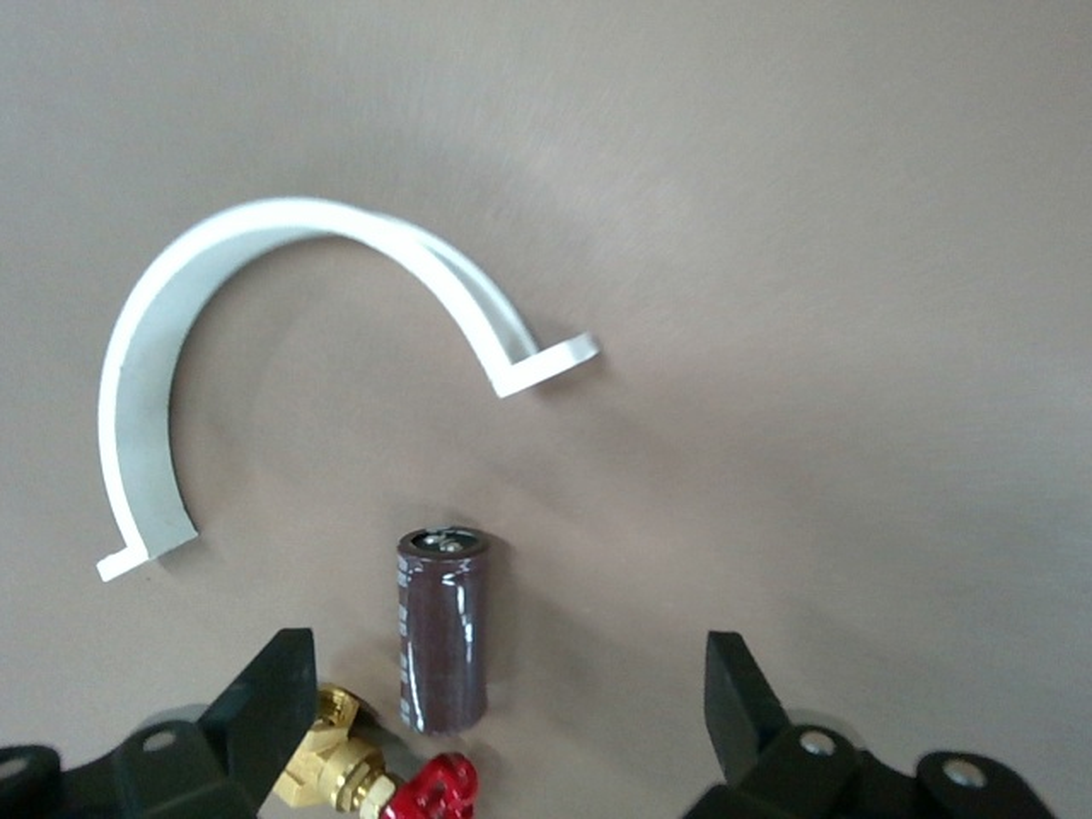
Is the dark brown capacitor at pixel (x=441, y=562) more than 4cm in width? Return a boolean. false
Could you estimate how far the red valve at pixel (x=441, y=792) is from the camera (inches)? approximately 8.5in
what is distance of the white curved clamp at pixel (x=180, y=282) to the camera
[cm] approximately 22.1cm
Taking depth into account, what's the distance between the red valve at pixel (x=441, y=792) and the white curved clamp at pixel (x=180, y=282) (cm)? approximately 19.1cm
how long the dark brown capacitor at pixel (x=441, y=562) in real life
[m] approximately 0.066m
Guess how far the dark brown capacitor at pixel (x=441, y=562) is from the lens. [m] approximately 0.207m
